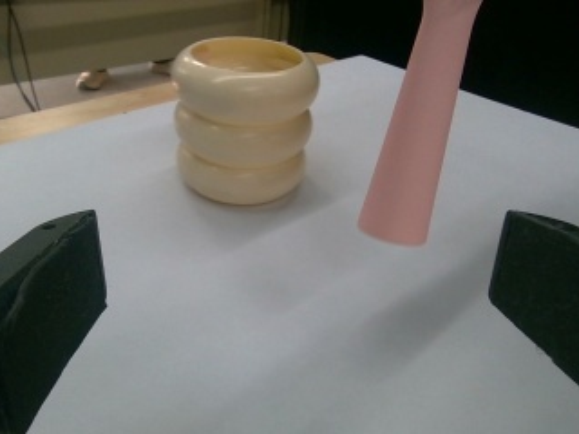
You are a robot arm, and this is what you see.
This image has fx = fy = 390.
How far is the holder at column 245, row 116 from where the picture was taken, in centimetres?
24.5 centimetres

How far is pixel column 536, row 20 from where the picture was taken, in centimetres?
83.9 centimetres

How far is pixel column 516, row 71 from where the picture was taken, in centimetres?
89.8 centimetres

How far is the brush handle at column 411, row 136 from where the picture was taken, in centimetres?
17.7 centimetres

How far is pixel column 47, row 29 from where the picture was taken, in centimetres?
121.7 centimetres

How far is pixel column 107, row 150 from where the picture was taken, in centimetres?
33.6 centimetres

